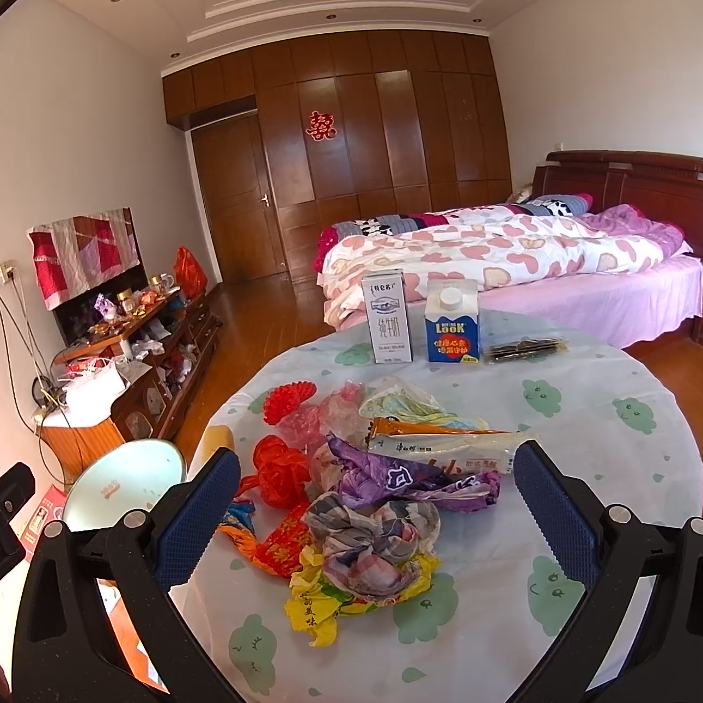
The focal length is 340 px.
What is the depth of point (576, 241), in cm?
113.7
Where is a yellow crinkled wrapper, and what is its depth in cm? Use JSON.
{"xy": [324, 600], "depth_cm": 16.4}
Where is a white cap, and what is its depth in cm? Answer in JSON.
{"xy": [454, 297], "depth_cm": 42.9}
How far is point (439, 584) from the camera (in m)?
0.196
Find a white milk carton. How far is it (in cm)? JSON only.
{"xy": [391, 317], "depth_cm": 45.8}
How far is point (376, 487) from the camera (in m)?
0.220
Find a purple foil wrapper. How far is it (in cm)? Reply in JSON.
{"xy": [379, 475], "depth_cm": 21.9}
